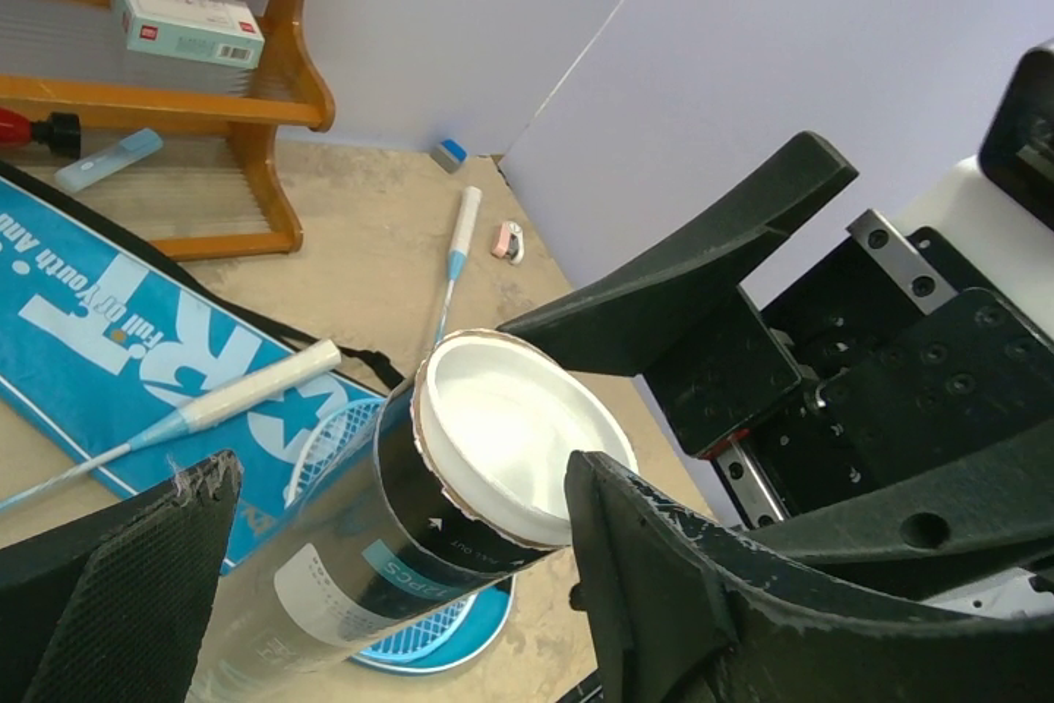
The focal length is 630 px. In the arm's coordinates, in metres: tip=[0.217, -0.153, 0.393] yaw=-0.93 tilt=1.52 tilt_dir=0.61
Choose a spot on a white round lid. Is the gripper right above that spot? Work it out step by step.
White round lid: at (505, 413)
Where the gripper would land: (412, 467)
Gap right in the picture ≈ 0.027 m
Gap up in the picture ≈ 0.023 m
Picture right, in the arm's axes = (cos(yaw), sin(yaw)) = (cos(-0.93), sin(-0.93)) = (0.598, -0.802)
Picture up, in the arm's axes = (-sin(yaw), cos(yaw)) = (0.802, 0.598)
Move = gap right · picture right + gap up · picture up = 0.027 · (0.598, -0.802) + 0.023 · (0.802, 0.598) = (0.035, -0.008) m
Goal = tip + move = (0.217, -0.153) + (0.035, -0.008) = (0.252, -0.161) m
Distance to move = √(0.035² + (-0.008)²) = 0.036 m
Lined up (within 0.02 m)? 0.036 ≥ 0.02, so no
